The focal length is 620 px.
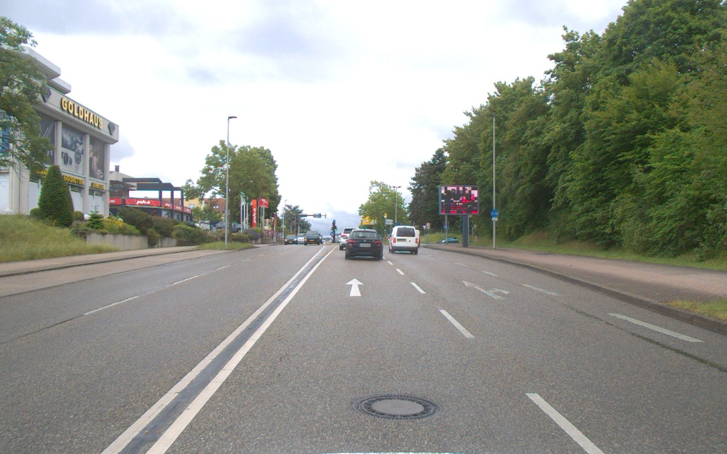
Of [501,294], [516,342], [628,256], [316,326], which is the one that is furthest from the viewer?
[628,256]

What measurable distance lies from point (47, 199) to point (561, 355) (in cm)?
3712

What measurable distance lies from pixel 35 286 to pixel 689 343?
16293mm

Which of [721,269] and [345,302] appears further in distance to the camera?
[721,269]

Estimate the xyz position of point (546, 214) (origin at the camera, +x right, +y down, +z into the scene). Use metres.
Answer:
(15.57, -1.03, 52.69)

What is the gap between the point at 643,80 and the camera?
108ft

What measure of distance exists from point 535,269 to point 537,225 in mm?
33909

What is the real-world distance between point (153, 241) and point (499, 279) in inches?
1472

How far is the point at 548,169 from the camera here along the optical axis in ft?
158

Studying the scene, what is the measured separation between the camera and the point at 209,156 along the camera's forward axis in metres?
52.2

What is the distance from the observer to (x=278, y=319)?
10.3m

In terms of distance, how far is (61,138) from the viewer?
1853 inches

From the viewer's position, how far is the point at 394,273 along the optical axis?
20.6 m

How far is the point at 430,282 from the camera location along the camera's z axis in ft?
58.5

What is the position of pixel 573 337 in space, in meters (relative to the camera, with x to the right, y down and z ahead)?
(3.08, 1.55, 9.08)

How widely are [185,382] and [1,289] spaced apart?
12765 mm

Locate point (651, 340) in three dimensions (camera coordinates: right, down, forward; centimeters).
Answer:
(424, 160, 913)

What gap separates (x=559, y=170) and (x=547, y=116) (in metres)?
6.84

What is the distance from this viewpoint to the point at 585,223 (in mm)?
38965

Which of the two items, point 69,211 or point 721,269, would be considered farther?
point 69,211

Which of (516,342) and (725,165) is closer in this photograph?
(516,342)

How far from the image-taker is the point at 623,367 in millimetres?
7096

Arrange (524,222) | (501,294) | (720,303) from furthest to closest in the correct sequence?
(524,222) > (501,294) > (720,303)
